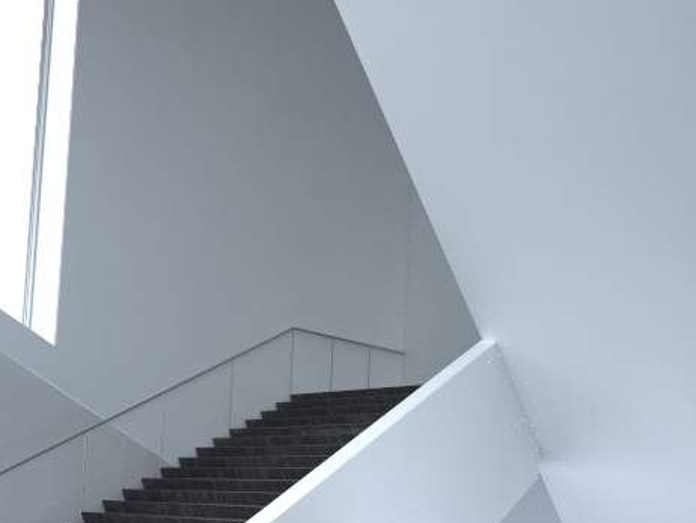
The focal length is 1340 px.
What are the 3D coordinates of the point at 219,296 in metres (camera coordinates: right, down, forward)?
(-1.98, 0.54, 20.49)

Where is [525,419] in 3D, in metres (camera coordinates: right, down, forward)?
(2.15, 1.93, 16.26)

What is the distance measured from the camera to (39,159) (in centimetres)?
1837

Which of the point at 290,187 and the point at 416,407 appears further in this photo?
the point at 290,187

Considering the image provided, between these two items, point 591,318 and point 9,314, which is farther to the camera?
point 9,314

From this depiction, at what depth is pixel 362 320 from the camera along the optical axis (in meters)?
23.6

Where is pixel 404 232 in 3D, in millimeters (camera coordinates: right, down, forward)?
(1041, -521, 24989)

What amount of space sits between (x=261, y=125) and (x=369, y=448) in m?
10.2

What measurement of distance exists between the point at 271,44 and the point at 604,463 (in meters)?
9.64

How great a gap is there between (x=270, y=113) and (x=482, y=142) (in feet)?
31.7

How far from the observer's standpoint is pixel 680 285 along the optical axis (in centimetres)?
1215

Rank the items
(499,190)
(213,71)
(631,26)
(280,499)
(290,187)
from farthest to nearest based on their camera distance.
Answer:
(290,187), (213,71), (499,190), (280,499), (631,26)

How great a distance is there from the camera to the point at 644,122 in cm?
1087

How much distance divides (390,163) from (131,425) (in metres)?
8.29

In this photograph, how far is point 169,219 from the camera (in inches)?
775

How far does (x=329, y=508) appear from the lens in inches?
457

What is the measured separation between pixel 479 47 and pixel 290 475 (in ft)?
23.0

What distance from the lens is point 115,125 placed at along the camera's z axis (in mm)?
18918

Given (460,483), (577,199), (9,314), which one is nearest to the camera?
(577,199)

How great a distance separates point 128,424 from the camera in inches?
734

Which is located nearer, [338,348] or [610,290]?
[610,290]

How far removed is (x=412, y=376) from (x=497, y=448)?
903 cm

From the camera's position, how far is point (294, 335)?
21979 millimetres
